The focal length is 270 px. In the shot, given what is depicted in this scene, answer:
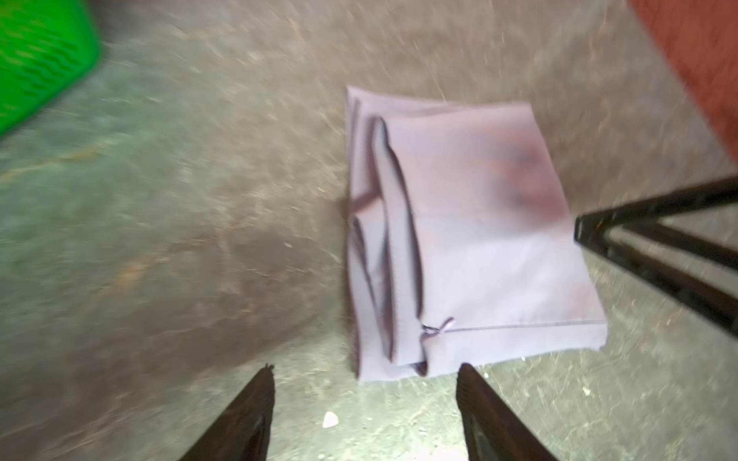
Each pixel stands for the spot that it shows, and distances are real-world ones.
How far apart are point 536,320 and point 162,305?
0.892ft

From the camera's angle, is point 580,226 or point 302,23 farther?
point 302,23

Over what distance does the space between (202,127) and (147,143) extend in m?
0.043

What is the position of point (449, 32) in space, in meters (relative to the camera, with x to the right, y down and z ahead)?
(0.101, -0.234, 0.337)

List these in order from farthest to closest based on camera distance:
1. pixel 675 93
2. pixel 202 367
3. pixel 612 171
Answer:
pixel 675 93 → pixel 612 171 → pixel 202 367

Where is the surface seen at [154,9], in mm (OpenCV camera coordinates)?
(-209, -201, 256)

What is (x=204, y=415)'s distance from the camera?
0.174 metres

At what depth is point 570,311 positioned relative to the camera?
21.5 cm

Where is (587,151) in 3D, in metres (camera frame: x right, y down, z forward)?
(0.263, -0.089, 0.326)

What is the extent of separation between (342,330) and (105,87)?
27.5 cm

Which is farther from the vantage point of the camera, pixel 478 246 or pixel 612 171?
pixel 612 171

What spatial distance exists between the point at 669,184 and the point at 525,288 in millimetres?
305

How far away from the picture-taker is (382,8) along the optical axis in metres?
0.324

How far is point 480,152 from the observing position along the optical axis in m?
0.248

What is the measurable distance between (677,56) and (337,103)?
0.622 metres

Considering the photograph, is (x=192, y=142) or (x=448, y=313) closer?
(x=448, y=313)

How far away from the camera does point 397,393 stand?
0.203 m

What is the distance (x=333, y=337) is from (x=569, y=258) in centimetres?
20.5

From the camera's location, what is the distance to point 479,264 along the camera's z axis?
205 millimetres

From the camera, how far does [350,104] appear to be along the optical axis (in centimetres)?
27.1

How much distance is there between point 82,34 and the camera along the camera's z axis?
0.198 m

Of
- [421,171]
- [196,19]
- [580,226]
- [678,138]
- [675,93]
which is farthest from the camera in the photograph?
[675,93]

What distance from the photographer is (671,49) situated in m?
0.471
